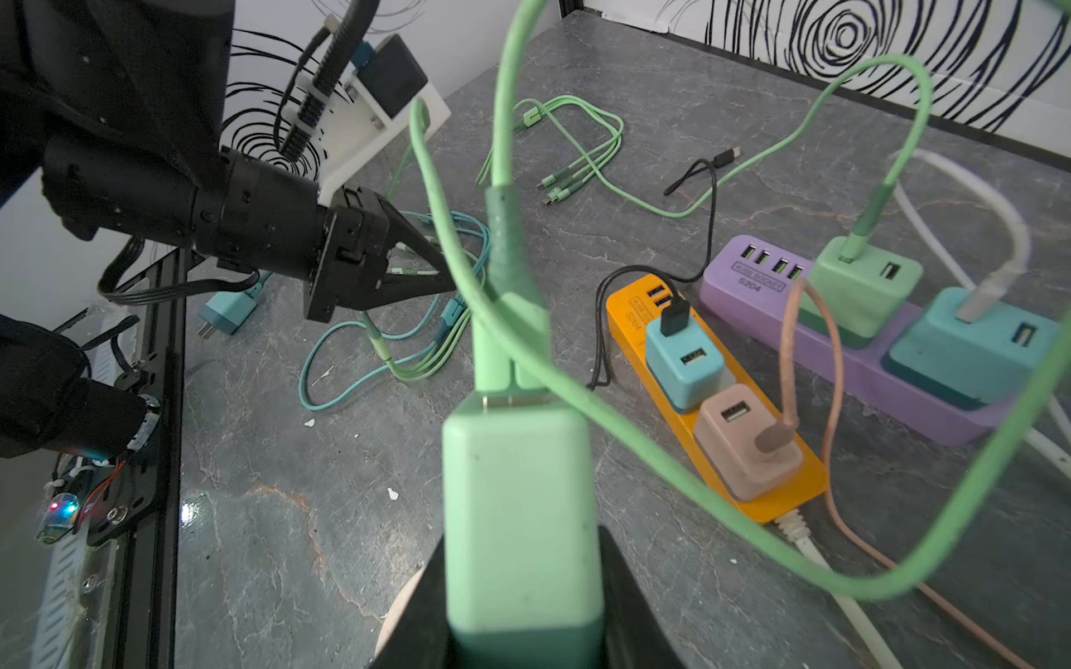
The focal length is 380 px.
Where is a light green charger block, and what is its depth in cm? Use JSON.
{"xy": [519, 472], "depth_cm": 6.0}
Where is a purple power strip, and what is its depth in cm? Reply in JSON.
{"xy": [745, 291], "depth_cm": 25.0}
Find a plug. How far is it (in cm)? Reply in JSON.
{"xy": [864, 286], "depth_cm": 18.5}
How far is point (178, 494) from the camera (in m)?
0.35
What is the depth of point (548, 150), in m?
0.44
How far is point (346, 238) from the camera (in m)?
0.20
